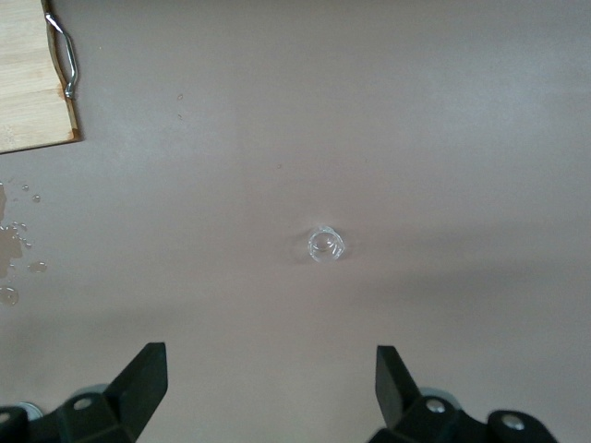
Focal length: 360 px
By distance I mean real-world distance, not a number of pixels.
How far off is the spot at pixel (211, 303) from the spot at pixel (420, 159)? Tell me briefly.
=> Looks like 401 mm.
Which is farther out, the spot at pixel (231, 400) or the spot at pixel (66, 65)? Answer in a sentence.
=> The spot at pixel (231, 400) is more distant.
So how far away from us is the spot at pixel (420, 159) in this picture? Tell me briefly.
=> Around 544 mm.
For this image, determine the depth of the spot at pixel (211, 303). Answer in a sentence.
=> Its depth is about 580 mm.
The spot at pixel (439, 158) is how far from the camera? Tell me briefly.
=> Looks like 543 mm.
